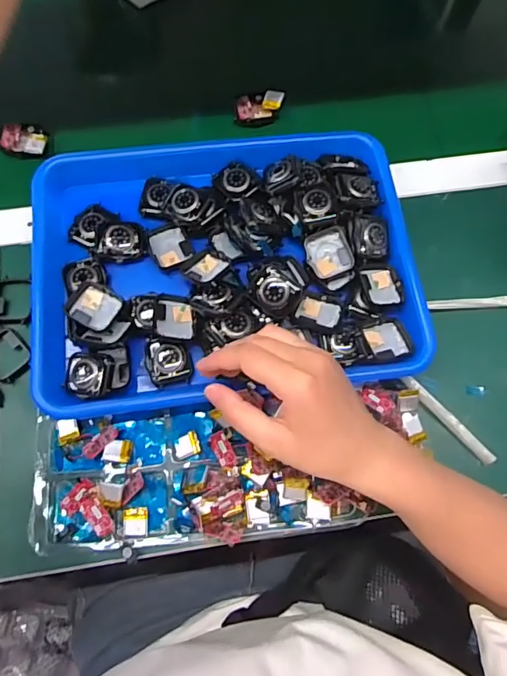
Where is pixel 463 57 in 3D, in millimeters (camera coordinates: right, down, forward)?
(661, -882, 1531)

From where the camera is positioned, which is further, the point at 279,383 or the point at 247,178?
the point at 247,178

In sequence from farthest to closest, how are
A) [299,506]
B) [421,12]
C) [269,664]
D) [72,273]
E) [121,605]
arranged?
[421,12]
[121,605]
[72,273]
[299,506]
[269,664]

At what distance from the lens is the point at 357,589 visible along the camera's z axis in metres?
0.452

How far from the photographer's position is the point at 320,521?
1.232ft

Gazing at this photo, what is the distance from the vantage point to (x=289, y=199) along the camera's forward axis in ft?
1.439

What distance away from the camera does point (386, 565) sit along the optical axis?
468 millimetres

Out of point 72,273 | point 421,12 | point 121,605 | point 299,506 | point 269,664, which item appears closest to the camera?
point 269,664

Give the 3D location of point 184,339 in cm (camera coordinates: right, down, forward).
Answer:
(-5.8, 0.1, 40.5)

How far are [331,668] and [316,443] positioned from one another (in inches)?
5.67

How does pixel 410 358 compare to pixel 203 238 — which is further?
pixel 203 238

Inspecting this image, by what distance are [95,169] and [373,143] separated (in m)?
0.268

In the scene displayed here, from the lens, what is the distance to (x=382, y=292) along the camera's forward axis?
1.376 ft

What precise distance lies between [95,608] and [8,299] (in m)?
0.364

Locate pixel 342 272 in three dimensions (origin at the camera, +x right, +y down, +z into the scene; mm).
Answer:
(79, -57, 427)

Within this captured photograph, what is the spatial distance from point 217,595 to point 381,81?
181.5 centimetres

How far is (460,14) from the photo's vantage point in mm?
1491

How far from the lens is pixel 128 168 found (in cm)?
48.7

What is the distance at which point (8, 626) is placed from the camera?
2.717 ft

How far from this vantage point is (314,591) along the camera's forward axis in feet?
1.532

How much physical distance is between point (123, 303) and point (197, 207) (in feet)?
0.357

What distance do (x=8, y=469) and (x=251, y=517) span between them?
0.216m

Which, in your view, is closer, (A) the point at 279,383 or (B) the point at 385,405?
(A) the point at 279,383
